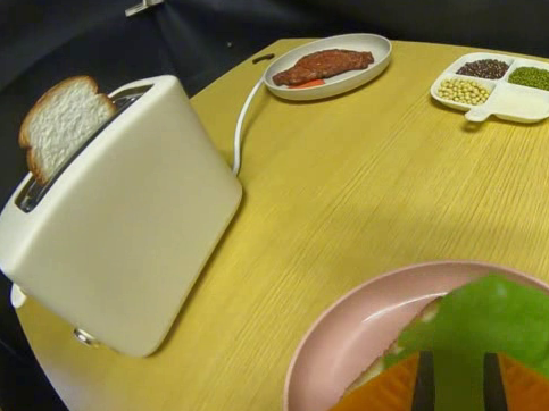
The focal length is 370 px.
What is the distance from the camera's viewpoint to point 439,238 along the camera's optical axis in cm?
26.8

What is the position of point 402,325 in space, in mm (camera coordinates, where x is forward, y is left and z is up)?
(215, -75, -88)

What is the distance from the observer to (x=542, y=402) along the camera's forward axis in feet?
0.253

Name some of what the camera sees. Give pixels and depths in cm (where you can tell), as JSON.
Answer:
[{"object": "cream-coloured boxy toaster", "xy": [124, 224]}, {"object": "round pink plate", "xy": [333, 342], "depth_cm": 21.9}, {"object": "white bread slice", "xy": [61, 124]}]

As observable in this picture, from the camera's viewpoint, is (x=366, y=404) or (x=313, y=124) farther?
(x=313, y=124)

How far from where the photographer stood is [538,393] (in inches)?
3.26

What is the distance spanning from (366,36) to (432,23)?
0.401 feet

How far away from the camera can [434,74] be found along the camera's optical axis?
0.450 m

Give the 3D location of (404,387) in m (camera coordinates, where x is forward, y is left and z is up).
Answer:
(0.108, -0.037, -0.071)

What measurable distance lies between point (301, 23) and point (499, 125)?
1.835 ft

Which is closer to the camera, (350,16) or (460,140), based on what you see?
(460,140)

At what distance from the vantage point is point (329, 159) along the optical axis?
1.284 ft

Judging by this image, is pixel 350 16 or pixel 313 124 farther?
pixel 350 16

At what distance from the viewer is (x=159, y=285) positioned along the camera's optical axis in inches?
11.62

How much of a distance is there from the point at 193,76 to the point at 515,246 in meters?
0.953

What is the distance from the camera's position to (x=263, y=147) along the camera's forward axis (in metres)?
0.460

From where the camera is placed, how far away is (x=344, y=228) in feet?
1.035

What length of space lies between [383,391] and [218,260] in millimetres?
258
